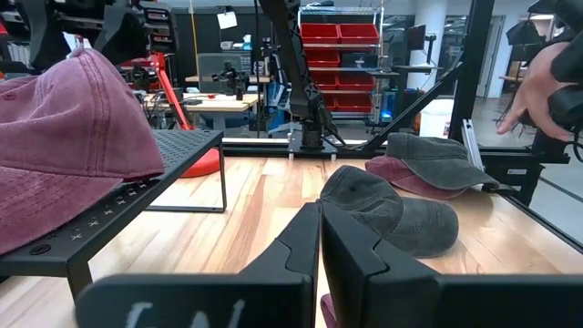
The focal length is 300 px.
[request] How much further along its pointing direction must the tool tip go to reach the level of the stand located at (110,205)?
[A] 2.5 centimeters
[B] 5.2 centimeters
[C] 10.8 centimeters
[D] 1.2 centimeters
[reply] C
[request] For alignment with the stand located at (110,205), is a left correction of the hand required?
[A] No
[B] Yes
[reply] B
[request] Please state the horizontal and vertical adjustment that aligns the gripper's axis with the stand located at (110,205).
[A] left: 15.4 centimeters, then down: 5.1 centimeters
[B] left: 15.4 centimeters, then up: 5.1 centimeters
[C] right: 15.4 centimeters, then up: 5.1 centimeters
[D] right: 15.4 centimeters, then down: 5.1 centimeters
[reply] A
